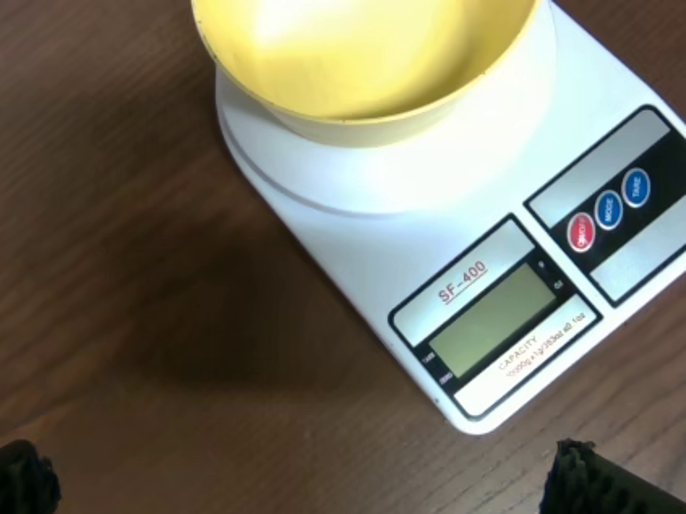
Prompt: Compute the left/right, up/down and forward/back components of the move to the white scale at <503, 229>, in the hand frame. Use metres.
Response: 0.081 meters right, 0.001 meters up, 0.132 meters forward

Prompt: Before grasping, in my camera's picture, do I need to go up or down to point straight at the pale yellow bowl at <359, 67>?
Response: up

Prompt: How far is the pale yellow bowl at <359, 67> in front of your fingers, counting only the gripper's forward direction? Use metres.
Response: approx. 0.162 meters

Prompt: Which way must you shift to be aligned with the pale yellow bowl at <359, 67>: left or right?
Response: right

